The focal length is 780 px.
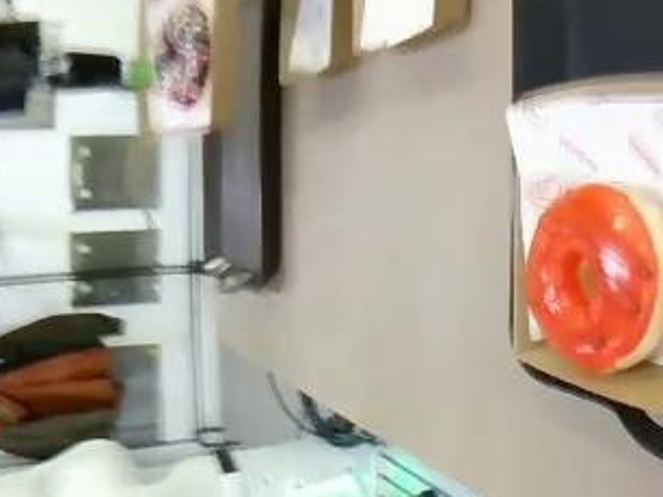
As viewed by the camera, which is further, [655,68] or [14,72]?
[14,72]

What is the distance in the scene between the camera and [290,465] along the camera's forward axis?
1.034m

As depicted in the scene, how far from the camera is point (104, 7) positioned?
4309 millimetres

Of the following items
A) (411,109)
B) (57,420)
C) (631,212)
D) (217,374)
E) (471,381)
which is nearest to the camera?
(631,212)

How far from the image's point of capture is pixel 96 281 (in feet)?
14.177

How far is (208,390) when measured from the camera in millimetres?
4557

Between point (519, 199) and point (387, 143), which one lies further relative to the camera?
point (387, 143)

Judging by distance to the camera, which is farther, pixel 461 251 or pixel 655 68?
pixel 461 251

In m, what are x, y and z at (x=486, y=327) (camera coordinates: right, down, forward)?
(0.103, 0.052, 0.513)

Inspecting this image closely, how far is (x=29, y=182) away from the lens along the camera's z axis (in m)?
4.169

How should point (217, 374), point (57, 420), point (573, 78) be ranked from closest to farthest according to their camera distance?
point (573, 78), point (57, 420), point (217, 374)

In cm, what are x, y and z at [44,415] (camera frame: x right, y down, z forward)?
(-161.6, 88.5, 410.7)

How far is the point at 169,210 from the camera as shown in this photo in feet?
14.651

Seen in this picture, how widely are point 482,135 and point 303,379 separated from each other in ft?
1.353

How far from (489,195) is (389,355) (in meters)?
0.195

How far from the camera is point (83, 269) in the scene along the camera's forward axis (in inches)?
168.87

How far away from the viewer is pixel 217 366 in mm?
4553

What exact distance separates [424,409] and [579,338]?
0.244 m

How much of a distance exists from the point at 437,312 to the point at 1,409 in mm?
3992

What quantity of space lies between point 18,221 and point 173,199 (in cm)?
90.1

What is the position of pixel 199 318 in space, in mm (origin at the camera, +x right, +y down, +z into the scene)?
(-777, 400, 4557)

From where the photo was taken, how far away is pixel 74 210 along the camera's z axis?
4.267 metres
